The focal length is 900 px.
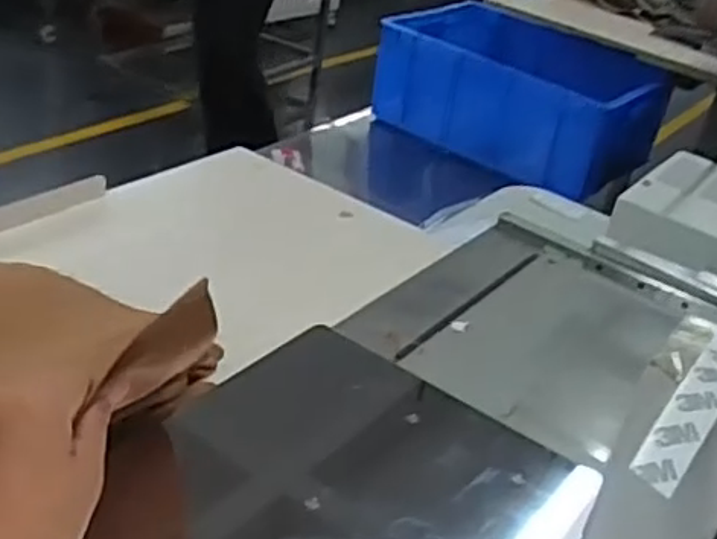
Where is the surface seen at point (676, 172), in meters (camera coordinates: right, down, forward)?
(0.352, -0.107, 1.006)

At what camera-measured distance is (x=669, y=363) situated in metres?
0.312

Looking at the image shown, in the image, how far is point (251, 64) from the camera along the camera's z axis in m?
2.330

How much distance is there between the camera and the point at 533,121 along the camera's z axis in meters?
1.635

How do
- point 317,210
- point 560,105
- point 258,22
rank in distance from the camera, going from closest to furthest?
point 317,210
point 560,105
point 258,22

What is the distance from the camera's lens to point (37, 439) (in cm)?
41.1

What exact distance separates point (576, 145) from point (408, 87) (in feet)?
1.243

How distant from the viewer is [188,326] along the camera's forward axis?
0.500 meters

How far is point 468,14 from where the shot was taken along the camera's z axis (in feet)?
6.723

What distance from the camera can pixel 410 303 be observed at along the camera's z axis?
31.05 inches

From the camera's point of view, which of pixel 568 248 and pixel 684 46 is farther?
pixel 684 46

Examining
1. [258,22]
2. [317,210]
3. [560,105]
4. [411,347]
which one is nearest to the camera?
[411,347]

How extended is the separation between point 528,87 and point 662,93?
299 mm

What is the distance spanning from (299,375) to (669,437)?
0.422m

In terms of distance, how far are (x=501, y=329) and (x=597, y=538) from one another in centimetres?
43.8

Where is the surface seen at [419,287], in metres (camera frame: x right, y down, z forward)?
(0.054, 0.016, 0.806)

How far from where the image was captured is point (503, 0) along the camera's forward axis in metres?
1.951

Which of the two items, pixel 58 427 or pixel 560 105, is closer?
pixel 58 427

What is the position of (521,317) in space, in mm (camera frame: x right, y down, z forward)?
(147, 44, 816)

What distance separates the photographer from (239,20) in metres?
2.272

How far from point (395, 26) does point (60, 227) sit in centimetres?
112.2

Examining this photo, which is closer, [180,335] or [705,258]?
[180,335]

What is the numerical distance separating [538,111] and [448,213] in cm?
44.9
